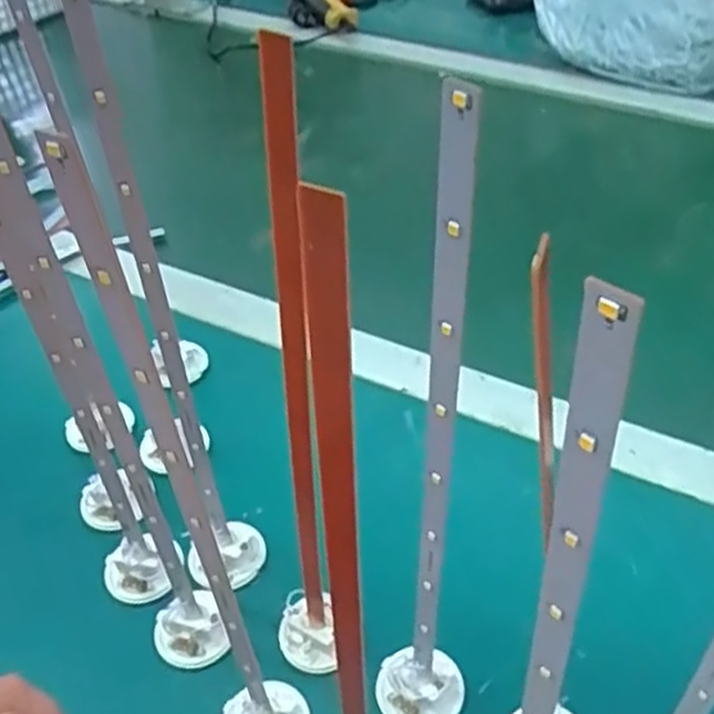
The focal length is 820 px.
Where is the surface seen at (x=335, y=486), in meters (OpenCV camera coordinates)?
(-0.005, 0.032, 0.205)

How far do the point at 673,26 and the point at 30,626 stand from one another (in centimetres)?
72.2

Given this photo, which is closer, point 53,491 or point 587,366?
point 587,366

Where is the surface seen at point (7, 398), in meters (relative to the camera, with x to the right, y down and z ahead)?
(-0.219, 0.026, 0.524)

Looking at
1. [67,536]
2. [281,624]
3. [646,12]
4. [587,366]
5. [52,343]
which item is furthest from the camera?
[646,12]

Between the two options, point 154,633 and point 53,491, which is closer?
point 154,633

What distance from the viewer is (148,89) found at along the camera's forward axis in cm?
95.0

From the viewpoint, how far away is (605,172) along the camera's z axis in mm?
701

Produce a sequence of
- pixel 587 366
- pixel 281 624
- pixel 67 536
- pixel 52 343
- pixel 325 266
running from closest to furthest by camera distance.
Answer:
pixel 587 366 < pixel 325 266 < pixel 52 343 < pixel 281 624 < pixel 67 536

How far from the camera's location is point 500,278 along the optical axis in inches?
24.80

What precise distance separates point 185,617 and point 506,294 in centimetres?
35.5

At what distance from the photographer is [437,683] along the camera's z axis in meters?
0.362

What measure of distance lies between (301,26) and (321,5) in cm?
3.2

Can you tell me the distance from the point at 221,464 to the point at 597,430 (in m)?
0.360

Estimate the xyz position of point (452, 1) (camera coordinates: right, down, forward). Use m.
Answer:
(0.124, -0.460, 1.047)

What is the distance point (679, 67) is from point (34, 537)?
680 millimetres

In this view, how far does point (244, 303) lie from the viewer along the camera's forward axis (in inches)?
24.03

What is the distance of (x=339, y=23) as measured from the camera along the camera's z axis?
2.888ft

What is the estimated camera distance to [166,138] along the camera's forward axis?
0.982 metres

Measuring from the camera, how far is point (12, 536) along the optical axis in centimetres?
46.3

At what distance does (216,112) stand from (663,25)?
20.36 inches

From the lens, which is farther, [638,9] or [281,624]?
[638,9]

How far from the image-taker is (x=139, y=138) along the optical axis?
38.04 inches
